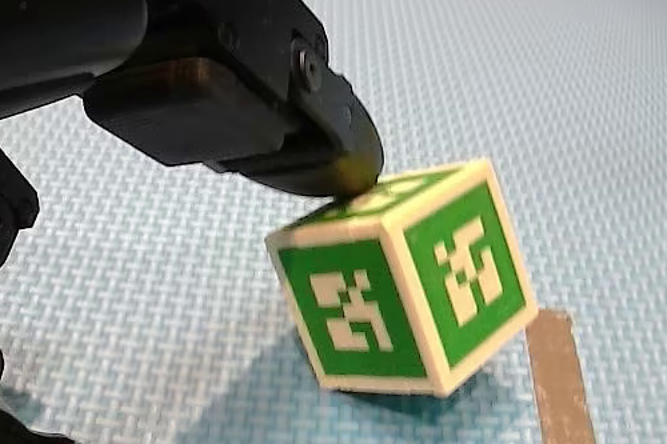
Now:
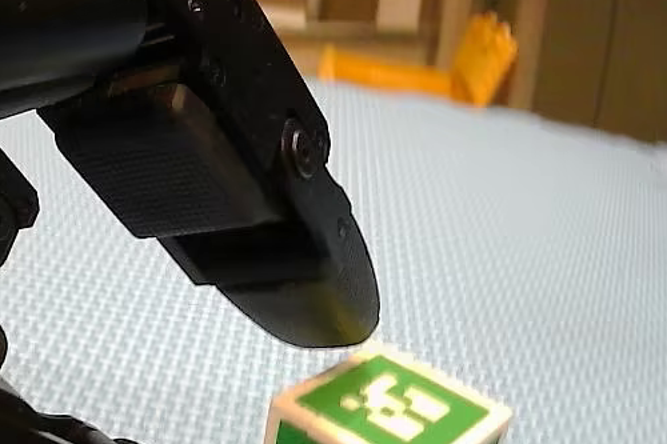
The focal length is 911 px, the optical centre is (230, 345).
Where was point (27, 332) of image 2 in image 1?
[89, 227]
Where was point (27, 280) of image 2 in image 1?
[81, 169]
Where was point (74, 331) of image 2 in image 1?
[137, 220]
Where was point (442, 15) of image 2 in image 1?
out of view
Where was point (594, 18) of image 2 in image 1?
out of view
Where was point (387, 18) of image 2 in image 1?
out of view
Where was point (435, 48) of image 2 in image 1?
out of view
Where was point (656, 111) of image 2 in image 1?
out of view
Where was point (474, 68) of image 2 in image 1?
out of view
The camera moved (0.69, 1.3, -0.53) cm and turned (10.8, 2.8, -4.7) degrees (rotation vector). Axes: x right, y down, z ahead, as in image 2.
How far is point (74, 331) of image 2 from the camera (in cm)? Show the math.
Match in image 1: (137, 220)
Lens distortion: small
Without the rotation = (137, 220) rotated by (-10.8, -2.8, 4.7) degrees = (96, 383)
Disparity in y = 383 − 331 = 52 px
Pixels from centre = 383 − 345 = 38 px
Depth = (focal length × move down − pixels from centre × move ahead) / disparity = (911 × 1.3 − 38 × (-0.53)) / 52 = (1184.3 − (-20.14)) / 52 = 1204.44 / 52 = 23.2 cm
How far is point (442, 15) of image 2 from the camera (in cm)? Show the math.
Match in image 1: out of view, so can't triangulate
Depth by eye ≈ 237.2 cm
